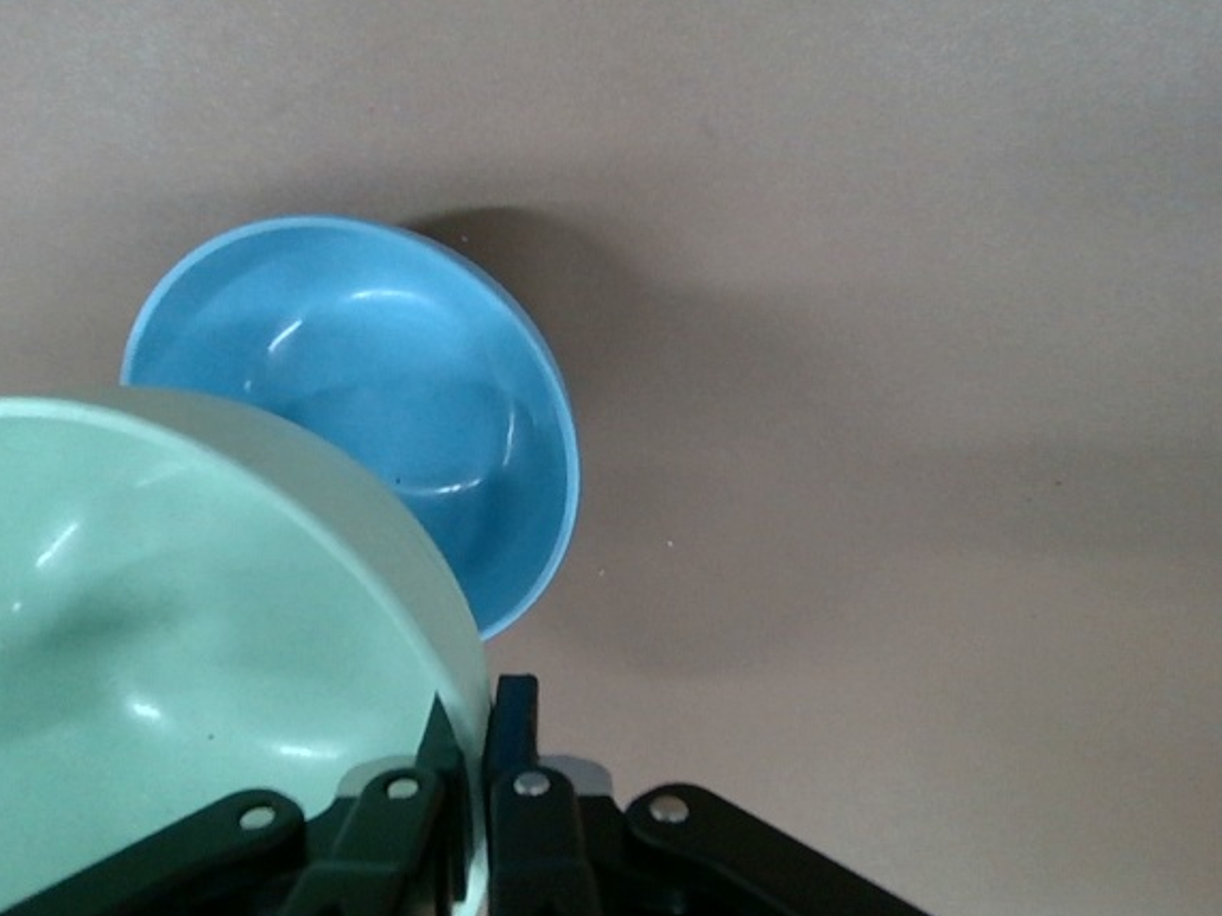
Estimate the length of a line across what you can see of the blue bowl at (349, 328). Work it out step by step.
True size ~ 11.7 cm
Edges: (194, 250), (574, 518)
Size in pixels = sqrt((574 - 194)**2 + (518 - 250)**2) = 465 px
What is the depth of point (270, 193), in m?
0.26
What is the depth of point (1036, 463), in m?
0.24
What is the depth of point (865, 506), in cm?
25.8
